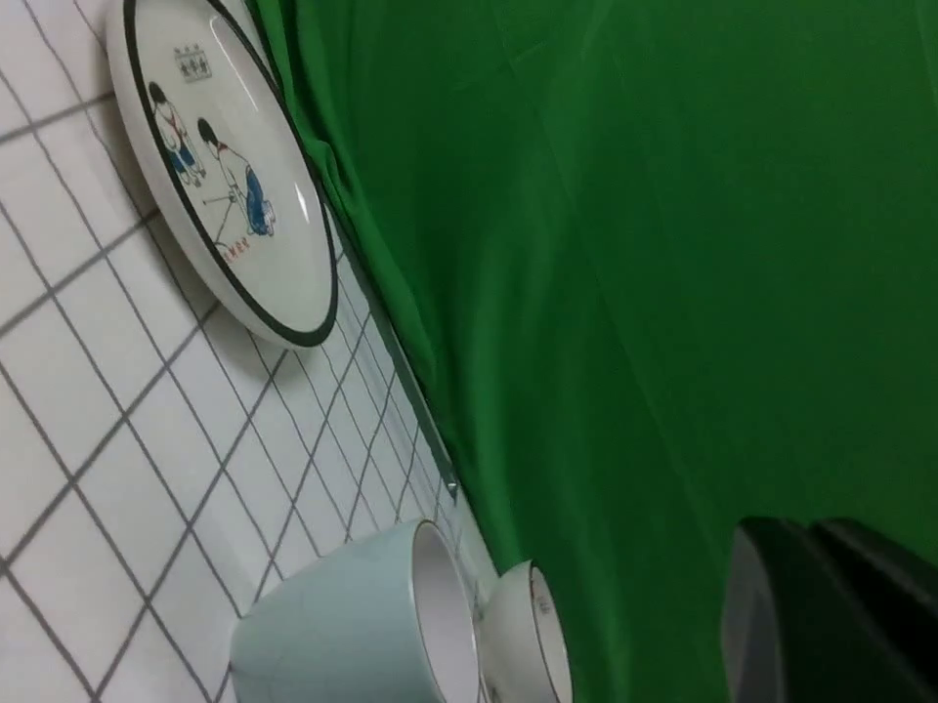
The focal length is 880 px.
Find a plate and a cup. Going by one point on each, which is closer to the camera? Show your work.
Plate: at (216, 143), depth ~ 44.0 cm
Cup: at (356, 636), depth ~ 30.0 cm
Depths: 30.0 < 44.0
Answer: cup
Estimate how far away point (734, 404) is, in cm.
67.9
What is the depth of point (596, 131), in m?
0.599
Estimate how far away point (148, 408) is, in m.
0.319
